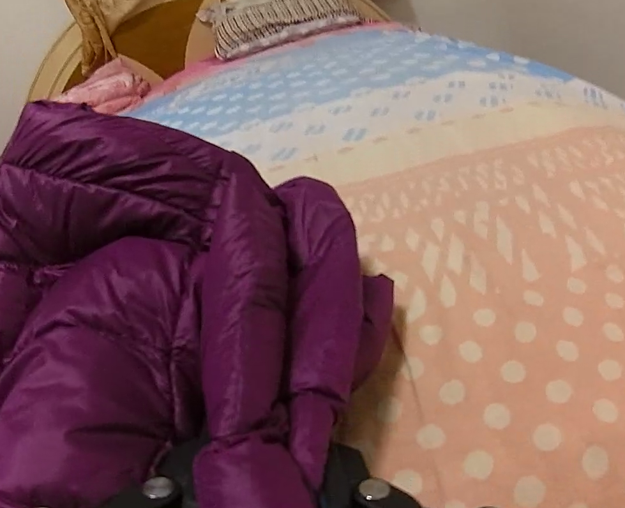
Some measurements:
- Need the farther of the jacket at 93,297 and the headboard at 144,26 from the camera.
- The headboard, by depth.
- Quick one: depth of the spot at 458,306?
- Approximately 16.2 cm.
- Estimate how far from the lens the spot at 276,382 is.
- About 8.6 cm.
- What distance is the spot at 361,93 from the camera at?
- Depth: 46.9 cm.
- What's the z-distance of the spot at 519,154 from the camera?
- 25.8 cm.
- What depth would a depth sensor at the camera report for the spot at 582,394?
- The camera is 11.1 cm from the spot at 582,394.
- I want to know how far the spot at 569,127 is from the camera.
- Close to 27.7 cm.
